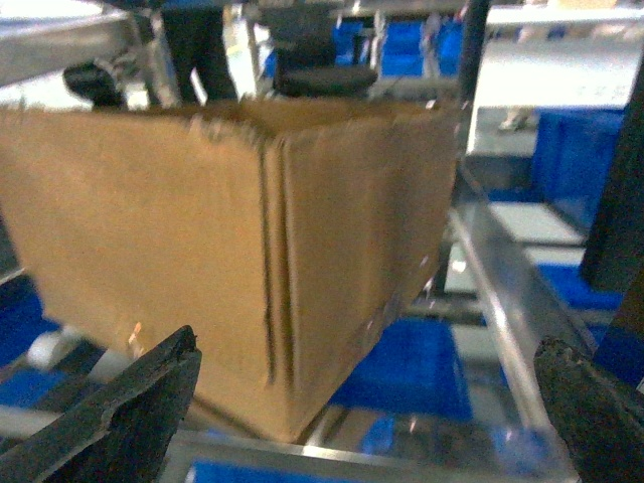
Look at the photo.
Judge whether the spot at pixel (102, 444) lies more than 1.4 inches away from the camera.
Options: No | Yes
Yes

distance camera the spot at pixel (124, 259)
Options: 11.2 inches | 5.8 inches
11.2 inches

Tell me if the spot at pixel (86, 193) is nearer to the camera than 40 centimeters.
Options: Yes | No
Yes

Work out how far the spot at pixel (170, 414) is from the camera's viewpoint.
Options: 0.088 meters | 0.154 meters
0.088 meters

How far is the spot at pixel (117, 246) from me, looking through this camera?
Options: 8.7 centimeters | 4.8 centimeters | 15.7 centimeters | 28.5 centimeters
28.5 centimeters

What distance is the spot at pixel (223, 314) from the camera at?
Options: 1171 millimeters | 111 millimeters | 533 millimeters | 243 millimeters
243 millimeters

